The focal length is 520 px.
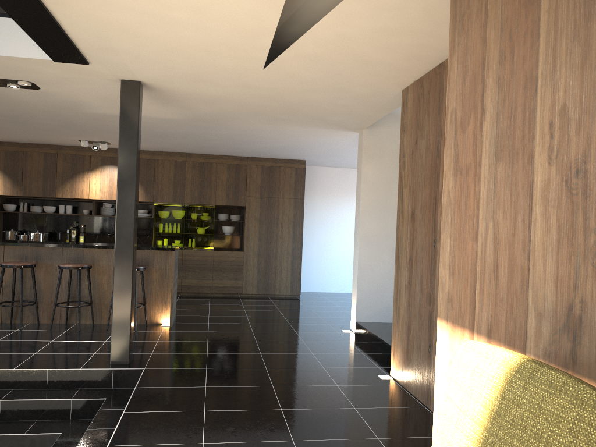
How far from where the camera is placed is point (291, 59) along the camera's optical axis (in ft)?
13.4

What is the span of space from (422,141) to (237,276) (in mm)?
6234

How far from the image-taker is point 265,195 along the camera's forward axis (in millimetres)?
9988

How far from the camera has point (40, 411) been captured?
438 cm

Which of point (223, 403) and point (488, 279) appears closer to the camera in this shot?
point (488, 279)

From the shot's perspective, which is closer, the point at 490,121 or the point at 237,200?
the point at 490,121

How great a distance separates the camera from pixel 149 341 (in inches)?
232

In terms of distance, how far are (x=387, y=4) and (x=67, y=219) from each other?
8.80 m

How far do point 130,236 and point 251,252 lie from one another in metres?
5.13

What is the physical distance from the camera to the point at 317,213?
36.3 ft

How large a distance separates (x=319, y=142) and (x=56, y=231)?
5.68m

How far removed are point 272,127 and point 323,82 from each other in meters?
2.26

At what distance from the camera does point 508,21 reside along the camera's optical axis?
5.32ft

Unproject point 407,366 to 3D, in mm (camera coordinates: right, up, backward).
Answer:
(947, -1172, -4455)

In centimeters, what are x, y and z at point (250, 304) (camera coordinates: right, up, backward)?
(-82, -129, -895)

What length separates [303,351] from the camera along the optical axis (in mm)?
5685

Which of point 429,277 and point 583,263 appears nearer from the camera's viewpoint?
point 583,263

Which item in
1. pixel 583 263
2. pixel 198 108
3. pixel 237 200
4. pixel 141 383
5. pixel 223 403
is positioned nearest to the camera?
pixel 583 263

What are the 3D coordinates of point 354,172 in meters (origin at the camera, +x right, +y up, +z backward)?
(1.22, 1.26, -11.18)

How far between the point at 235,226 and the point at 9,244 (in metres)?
4.86

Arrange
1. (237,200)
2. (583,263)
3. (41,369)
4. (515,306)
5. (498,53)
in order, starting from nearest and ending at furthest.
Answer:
(583,263) → (515,306) → (498,53) → (41,369) → (237,200)

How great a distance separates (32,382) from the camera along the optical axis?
4620 millimetres

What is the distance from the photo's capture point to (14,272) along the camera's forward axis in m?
6.46
